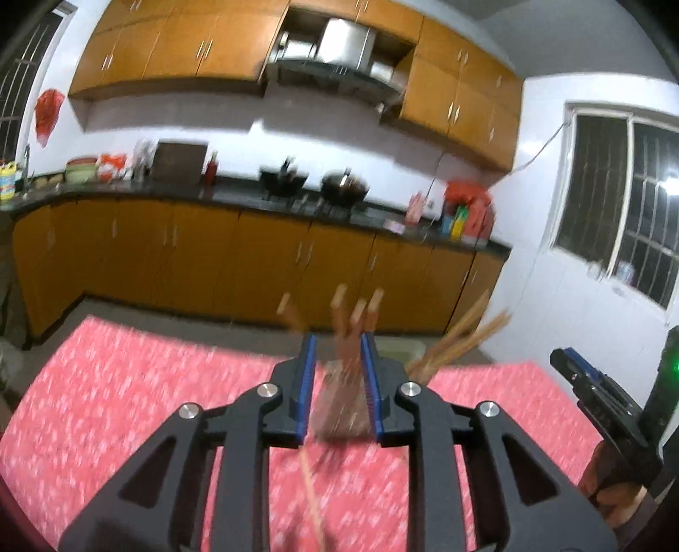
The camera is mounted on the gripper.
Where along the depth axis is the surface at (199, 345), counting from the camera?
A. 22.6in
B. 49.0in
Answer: B. 49.0in
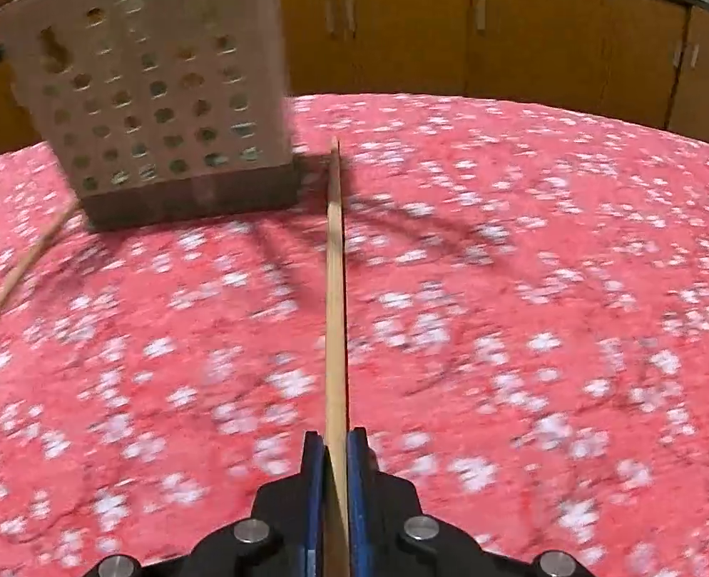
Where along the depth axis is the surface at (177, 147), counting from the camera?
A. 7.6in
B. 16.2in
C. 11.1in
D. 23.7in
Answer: A. 7.6in
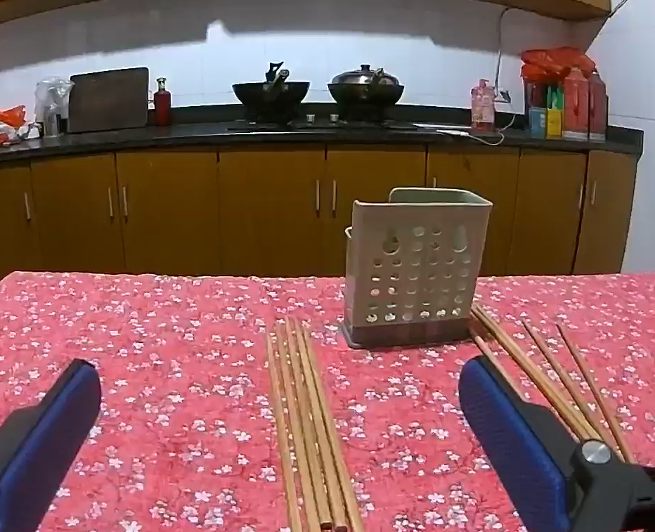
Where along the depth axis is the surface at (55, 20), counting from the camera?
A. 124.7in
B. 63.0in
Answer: B. 63.0in
